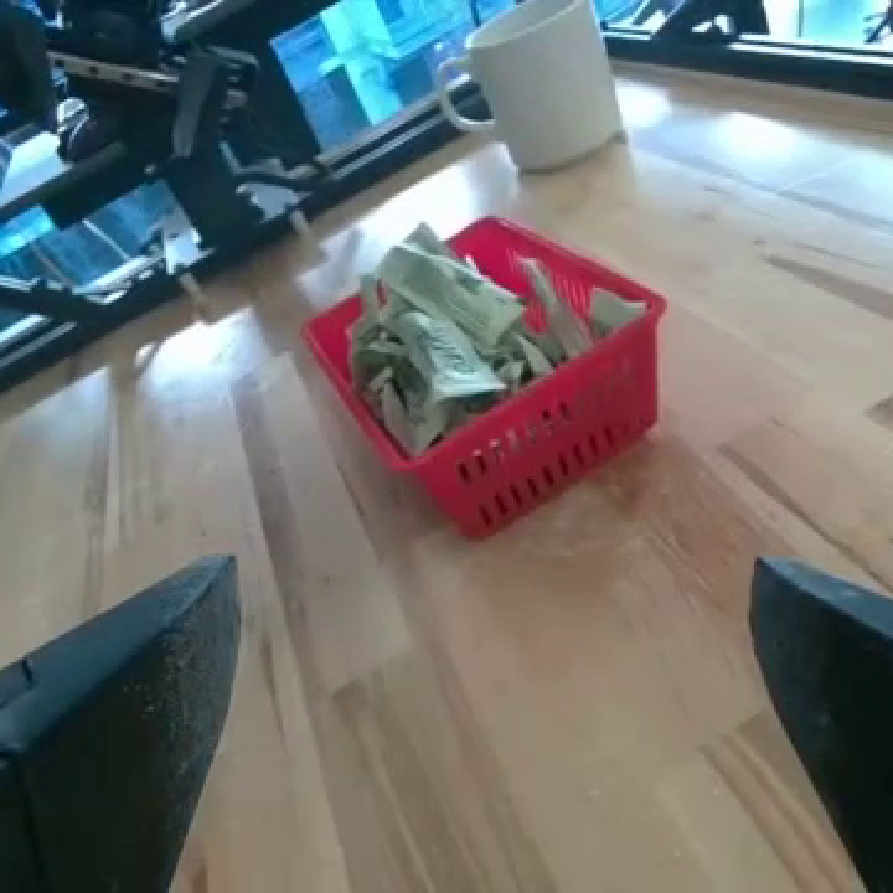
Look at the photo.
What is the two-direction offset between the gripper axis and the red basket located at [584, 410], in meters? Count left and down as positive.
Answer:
-0.045, 0.033
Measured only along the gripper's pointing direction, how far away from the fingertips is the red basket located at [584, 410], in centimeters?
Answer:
18.3
